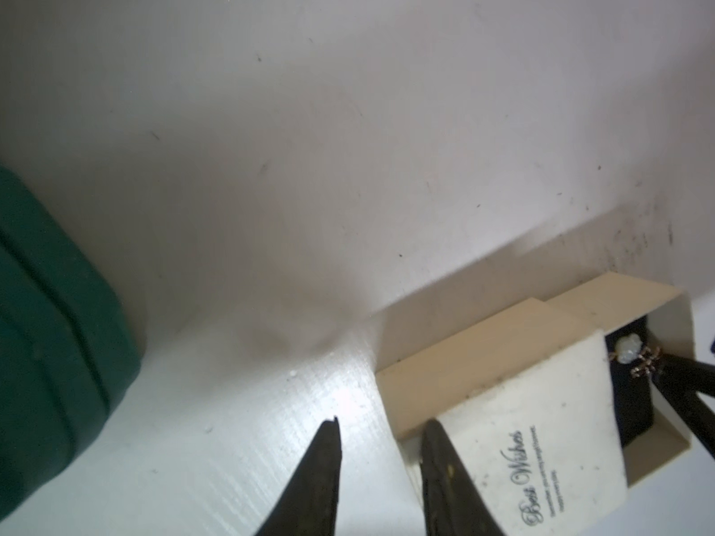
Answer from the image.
The depth of the point at (643,246) is 13.0cm.
The depth of the point at (47,145) is 9.1cm.
The depth of the point at (597,51) is 10.9cm.
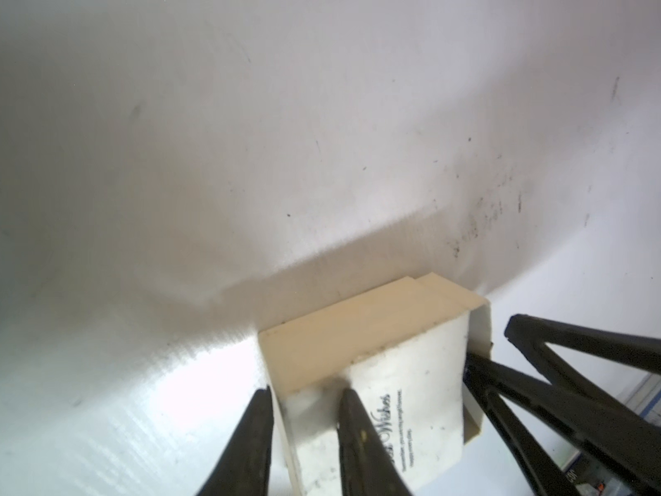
The depth of the point at (201,398) is 10.5cm.
The depth of the point at (305,328) is 10.8cm.
The depth of the point at (212,180) is 8.6cm.
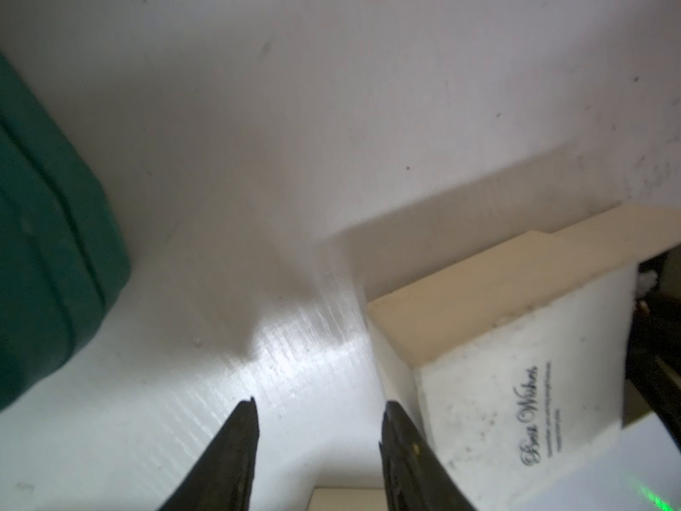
The depth of the point at (460,251) is 11.4cm.
The depth of the point at (130,411) is 9.9cm.
The depth of the point at (494,218) is 11.3cm.
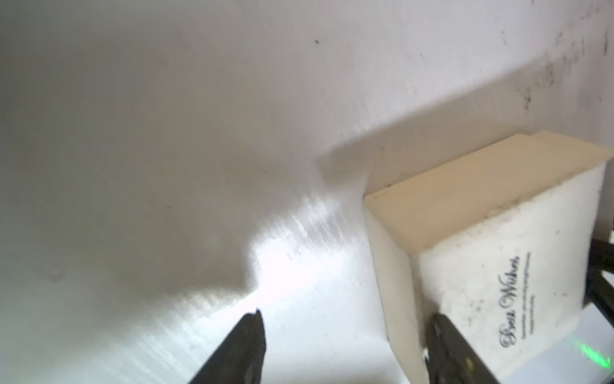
The depth of the point at (202,329) is 11.2cm.
The depth of the point at (240,181) is 9.4cm.
The depth of the point at (140,167) is 8.5cm.
